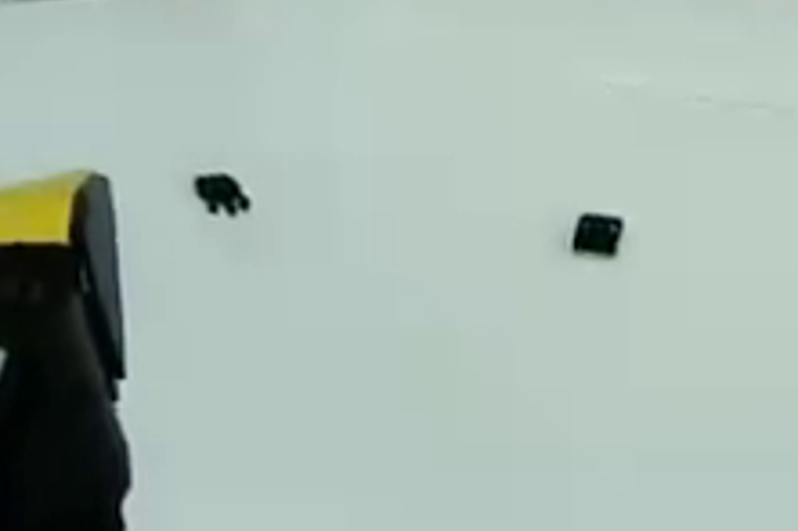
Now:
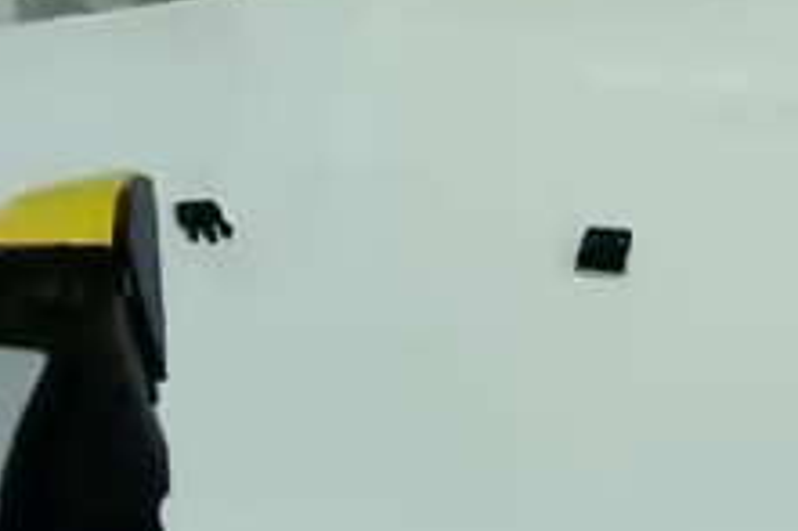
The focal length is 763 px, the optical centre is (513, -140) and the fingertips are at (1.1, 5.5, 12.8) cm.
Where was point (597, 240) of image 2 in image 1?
[591, 226]
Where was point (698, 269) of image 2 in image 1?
[696, 263]
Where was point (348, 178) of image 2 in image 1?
[353, 163]
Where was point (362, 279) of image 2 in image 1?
[368, 257]
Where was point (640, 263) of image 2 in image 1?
[633, 249]
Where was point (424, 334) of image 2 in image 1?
[428, 310]
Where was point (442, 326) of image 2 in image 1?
[446, 304]
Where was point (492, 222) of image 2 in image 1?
[492, 211]
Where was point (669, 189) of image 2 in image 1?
[667, 186]
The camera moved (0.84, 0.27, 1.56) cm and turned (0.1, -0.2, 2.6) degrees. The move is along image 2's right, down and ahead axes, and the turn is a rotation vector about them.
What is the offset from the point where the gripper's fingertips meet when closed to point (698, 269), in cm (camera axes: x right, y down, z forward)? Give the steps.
In image 1: (696, 263)
Lens distortion: too large to triangulate
Depth ≈ 26.4 cm
Right of the camera ≈ 7.3 cm
Down from the camera ≈ 16.2 cm
Offset = (right, down, depth) - fingertips = (7.3, 16.2, 26.4) - (1.1, 5.5, 12.8) = (6.2, 10.7, 13.6) cm
Is that point where the fingertips would close? no
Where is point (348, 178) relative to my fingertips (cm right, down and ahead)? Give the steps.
In image 1: (353, 163)
Lens distortion: too large to triangulate
Depth ≈ 34.9 cm
Right of the camera ≈ -8.2 cm
Down from the camera ≈ 15.8 cm
Offset = (right, down, depth) - fingertips = (-8.2, 15.8, 34.9) - (1.1, 5.5, 12.8) = (-9.3, 10.3, 22.1) cm
Is that point where the fingertips would close? no
